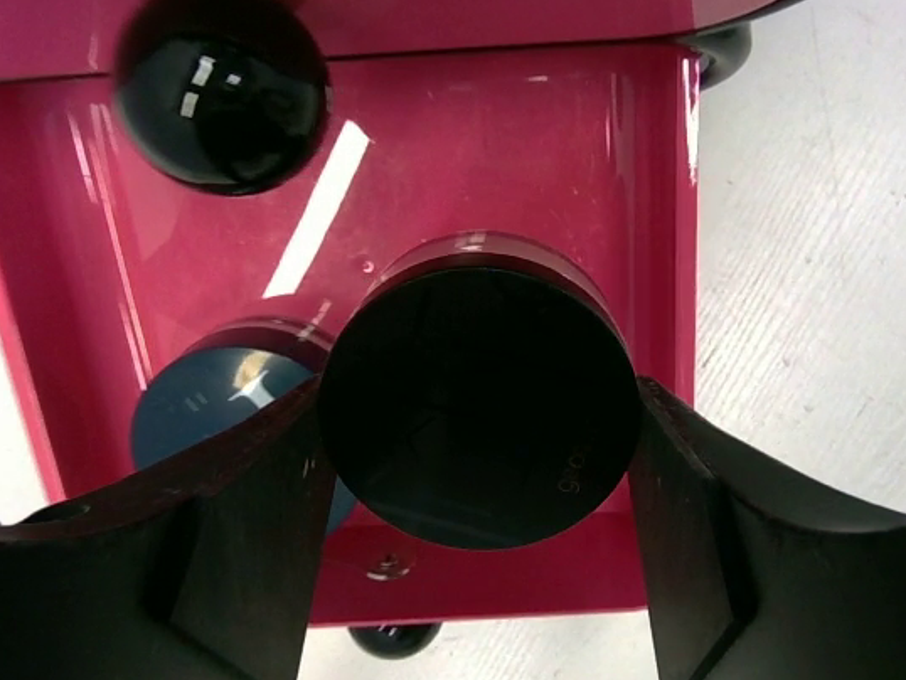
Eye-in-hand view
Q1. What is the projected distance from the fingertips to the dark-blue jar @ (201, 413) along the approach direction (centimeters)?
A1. Approx. 0.8 cm

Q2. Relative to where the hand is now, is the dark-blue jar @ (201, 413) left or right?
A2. Left

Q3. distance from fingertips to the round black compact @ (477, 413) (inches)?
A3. Approx. 1.0 in

